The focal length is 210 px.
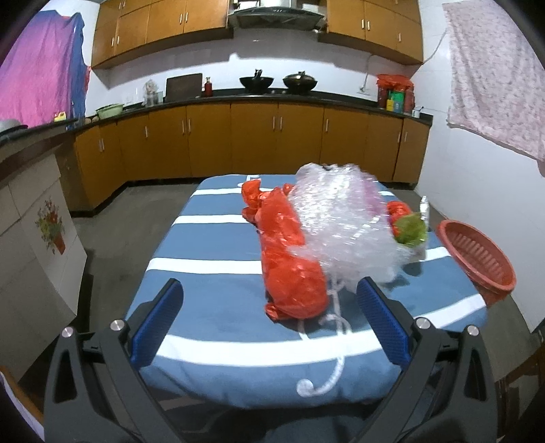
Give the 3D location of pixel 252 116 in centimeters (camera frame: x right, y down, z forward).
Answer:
(-15.8, -85.7, 153.9)

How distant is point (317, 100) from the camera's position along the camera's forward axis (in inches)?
58.02

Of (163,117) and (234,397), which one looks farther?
(163,117)

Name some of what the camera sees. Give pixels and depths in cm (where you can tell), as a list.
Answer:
- packages (395, 94): 165.5 cm
- panel (51, 225)

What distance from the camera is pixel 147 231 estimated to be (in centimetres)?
124.2

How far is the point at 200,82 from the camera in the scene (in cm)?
174.7

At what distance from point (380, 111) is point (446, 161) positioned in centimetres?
77.9

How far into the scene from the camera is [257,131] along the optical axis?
5.272 ft

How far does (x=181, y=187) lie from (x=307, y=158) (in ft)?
3.918

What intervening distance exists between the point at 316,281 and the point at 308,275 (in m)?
0.011

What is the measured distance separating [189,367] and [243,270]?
158mm

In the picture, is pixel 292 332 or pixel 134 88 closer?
pixel 292 332

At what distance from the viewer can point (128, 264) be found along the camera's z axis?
975 mm

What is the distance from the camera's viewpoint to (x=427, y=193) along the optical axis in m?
1.715

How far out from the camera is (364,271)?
0.214 m

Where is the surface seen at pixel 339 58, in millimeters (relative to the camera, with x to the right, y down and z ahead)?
(727, -1770, 1661)

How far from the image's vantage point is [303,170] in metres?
0.381

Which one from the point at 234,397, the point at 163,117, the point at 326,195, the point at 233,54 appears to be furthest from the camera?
the point at 233,54
